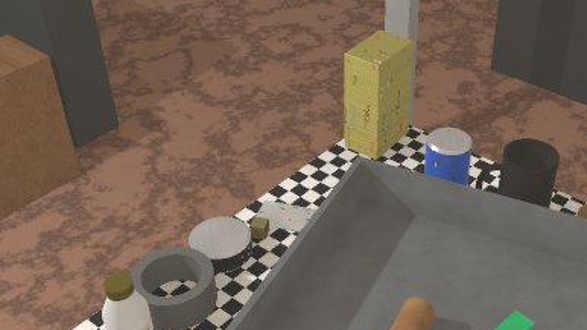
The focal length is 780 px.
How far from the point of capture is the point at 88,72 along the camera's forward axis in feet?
9.021

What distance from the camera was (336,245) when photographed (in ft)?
3.643

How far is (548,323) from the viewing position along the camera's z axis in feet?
3.193

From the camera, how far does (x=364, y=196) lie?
3.886 feet

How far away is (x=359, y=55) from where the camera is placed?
1.190 m

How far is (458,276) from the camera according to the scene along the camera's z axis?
3.442 feet

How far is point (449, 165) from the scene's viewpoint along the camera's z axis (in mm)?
1089

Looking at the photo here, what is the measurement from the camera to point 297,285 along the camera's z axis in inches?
41.09

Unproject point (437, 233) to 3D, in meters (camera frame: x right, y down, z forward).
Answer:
(0.209, 0.099, 1.119)

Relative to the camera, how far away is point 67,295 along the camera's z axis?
228.2cm
